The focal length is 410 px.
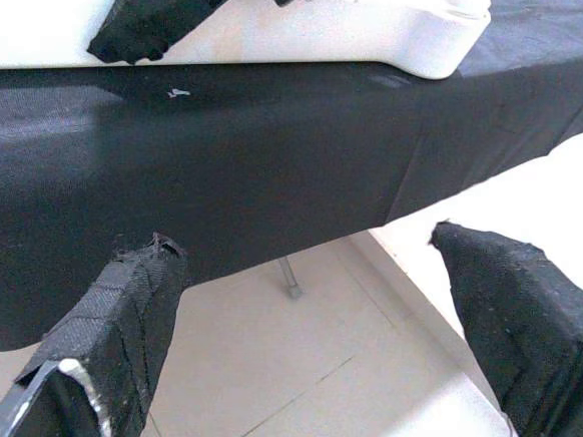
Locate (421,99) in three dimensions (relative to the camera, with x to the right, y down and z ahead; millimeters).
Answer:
(76, -70, 239)

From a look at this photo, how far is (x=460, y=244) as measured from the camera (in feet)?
0.315

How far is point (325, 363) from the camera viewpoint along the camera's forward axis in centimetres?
90.2

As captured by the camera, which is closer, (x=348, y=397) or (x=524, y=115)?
(x=524, y=115)

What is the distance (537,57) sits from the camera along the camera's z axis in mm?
312

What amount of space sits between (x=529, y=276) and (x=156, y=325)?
71 mm

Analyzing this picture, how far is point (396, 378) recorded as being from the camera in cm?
94.2

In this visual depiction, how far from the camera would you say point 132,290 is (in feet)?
0.242

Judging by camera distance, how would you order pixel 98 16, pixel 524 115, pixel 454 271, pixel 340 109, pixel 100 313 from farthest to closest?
pixel 524 115 > pixel 340 109 > pixel 98 16 > pixel 454 271 > pixel 100 313

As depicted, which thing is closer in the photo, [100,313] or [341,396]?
[100,313]

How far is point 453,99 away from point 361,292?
0.856 m

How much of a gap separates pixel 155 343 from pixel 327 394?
0.853 meters

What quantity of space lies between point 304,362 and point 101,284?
86.8cm

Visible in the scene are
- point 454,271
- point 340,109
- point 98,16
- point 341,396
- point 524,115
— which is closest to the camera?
point 454,271

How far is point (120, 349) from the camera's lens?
69mm

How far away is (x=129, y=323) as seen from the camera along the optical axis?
0.234ft

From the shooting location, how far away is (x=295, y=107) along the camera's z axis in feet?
0.619

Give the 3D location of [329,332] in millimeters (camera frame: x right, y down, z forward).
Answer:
(87, 265, 956)

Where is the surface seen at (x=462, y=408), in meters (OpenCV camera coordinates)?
(0.396, 0.441, 0.957)

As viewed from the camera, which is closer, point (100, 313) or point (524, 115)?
point (100, 313)

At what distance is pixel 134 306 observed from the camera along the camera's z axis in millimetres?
73

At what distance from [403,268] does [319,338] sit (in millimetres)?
268
